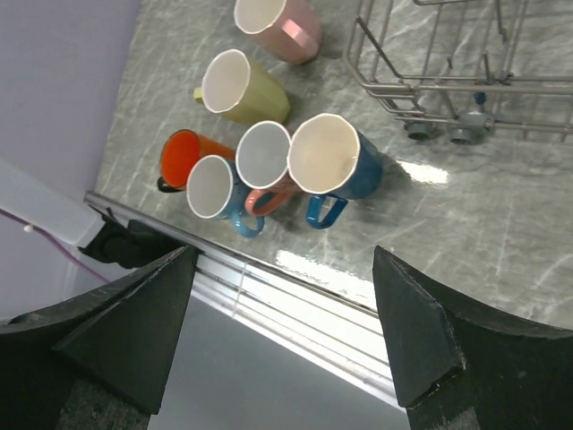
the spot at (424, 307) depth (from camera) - 8.8 centimetres.
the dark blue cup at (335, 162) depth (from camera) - 38.1 centimetres.
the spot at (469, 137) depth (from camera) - 37.1 centimetres.
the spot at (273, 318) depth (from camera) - 50.2 centimetres.
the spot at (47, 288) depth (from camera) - 78.5 centimetres.
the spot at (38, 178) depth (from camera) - 43.7 centimetres.
